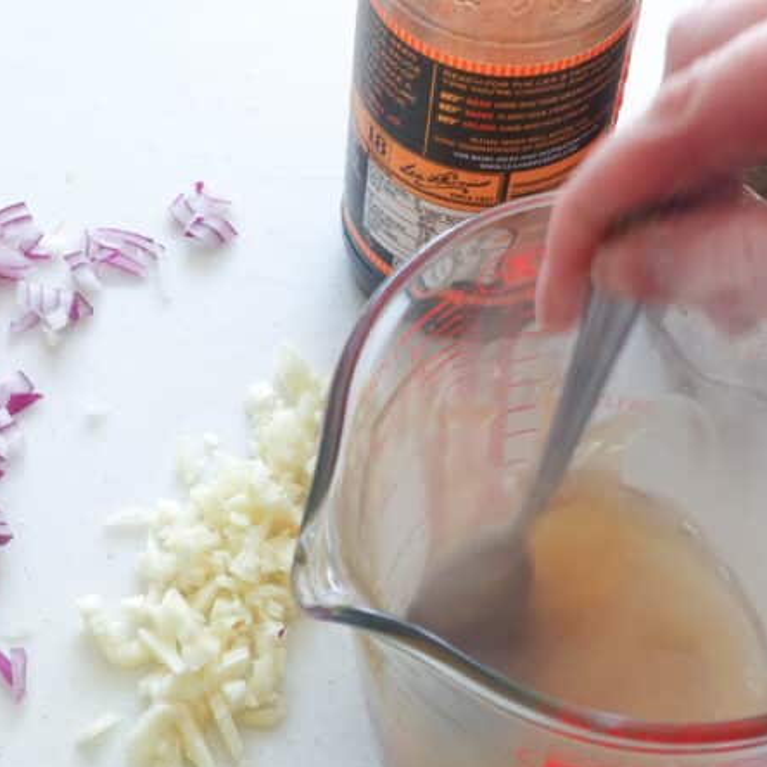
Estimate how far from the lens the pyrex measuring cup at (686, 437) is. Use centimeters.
54

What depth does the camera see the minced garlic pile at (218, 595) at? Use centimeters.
55

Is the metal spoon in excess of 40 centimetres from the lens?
yes

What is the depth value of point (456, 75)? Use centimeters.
53

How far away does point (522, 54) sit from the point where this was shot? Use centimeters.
53

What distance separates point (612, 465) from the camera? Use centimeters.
55

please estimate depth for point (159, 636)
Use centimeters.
55

